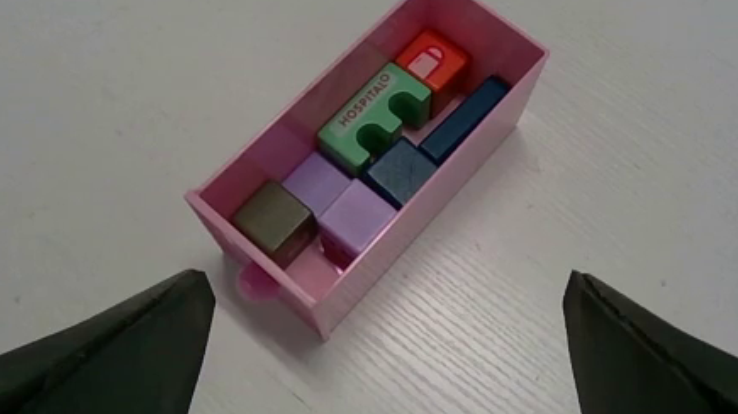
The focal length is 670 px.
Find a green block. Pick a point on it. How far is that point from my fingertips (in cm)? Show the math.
Where the fingertips would meet: pixel (387, 289), depth ≈ 14.9 cm
Green block: pixel (365, 128), depth ≈ 34.2 cm
Ahead = object depth - fingertip depth = 34.2 - 14.9 = 19.3 cm
Right of the fingertips ≈ -2.0 cm
Down from the fingertips ≈ -6.1 cm
Total distance = √(ahead² + right² + down²) = √(19.3² + (-2.0)² + (-6.1)²) = 20.3 cm
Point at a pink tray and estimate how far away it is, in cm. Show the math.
Position in the image: (508, 48)
Edge pixels: (239, 284), (487, 9)
Size in pixels = √((487 - 239)² + (284 - 9)²) = 370 px
Actual size ≈ 17.8 cm
Distance from the camera = focal length × actual size / size in pixels = 670 × 17.8 / 370 = 32.2 cm
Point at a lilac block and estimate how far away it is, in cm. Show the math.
Position in the image: (316, 184)
Edge pixels: (299, 166), (334, 199)
Size in pixels = √((334 - 299)² + (199 - 166)²) = 48 px
Actual size ≈ 2.5 cm
Distance from the camera = focal length × actual size / size in pixels = 670 × 2.5 / 48 = 34.9 cm
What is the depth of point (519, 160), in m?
0.376
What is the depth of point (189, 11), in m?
0.399
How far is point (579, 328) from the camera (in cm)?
14.1
